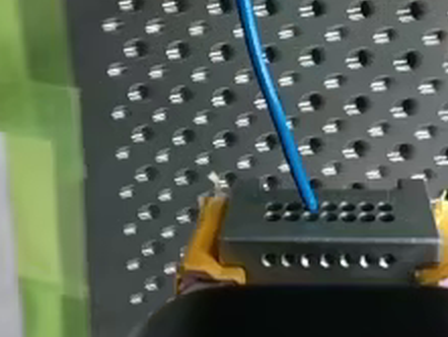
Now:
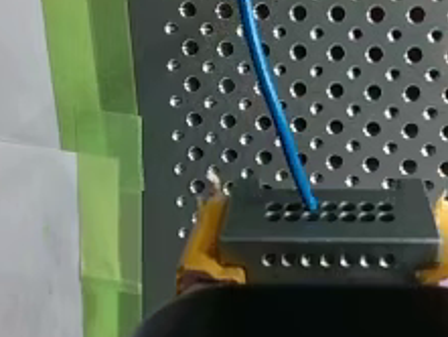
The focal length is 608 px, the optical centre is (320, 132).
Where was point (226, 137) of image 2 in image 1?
[179, 114]
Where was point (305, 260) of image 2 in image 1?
moved
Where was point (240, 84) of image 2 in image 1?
[193, 49]
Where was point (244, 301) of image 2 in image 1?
on the gripper
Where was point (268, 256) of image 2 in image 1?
on the gripper
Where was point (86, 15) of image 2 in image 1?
out of view
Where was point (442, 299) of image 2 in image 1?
on the gripper
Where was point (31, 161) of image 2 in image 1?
out of view
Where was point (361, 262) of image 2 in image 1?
moved
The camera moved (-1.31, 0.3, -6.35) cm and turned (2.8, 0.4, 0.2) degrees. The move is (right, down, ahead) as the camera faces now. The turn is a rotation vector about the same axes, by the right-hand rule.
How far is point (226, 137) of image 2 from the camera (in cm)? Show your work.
Match in image 1: (179, 114)
Lens distortion: small
Corrected for the turn = (179, 114) rotated by (-2.8, -0.4, -0.2) degrees = (175, 144)
Shift in x = 175 − 226 = -51 px
Pixels from centre = 175 − 320 = -145 px
Depth = (focal length × move right − pixels from centre × move ahead) ÷ shift = (608 × (-1.31) − (-145) × (-6.35)) ÷ (-51) = (-796.48 − 920.75) ÷ (-51) = -1717.23 ÷ (-51) = 33.7 cm
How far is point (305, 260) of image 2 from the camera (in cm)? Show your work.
Match in image 1: it moved, so can't triangulate
Depth ≈ 11.1 cm
